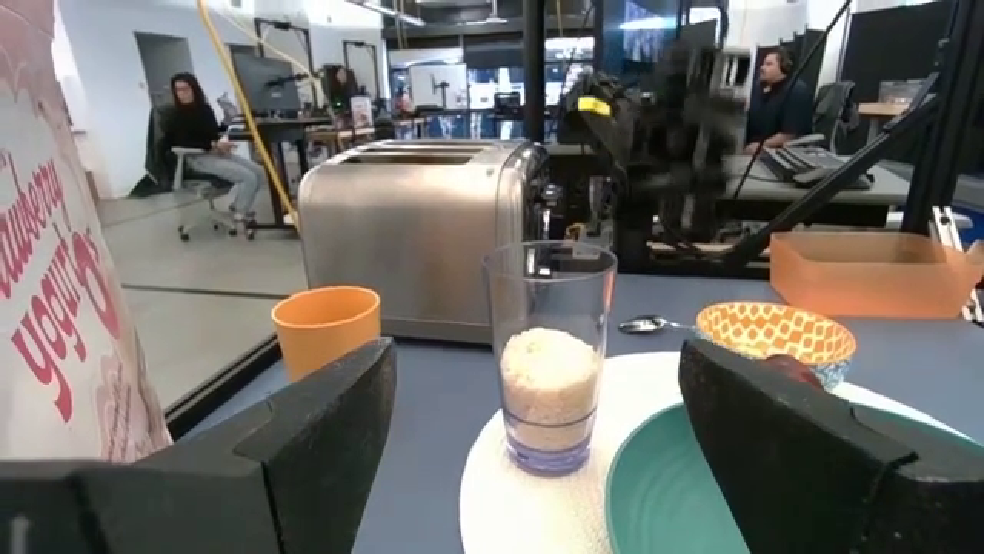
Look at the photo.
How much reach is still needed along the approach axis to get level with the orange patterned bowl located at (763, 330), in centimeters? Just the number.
34.0
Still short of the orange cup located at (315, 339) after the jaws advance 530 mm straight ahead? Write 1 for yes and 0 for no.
0
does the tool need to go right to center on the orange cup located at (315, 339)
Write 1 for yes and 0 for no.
0
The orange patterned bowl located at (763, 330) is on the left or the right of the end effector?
right
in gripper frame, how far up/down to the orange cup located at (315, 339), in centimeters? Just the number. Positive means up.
-10.0
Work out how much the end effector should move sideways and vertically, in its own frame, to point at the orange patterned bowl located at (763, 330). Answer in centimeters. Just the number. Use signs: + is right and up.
24.7, -15.1
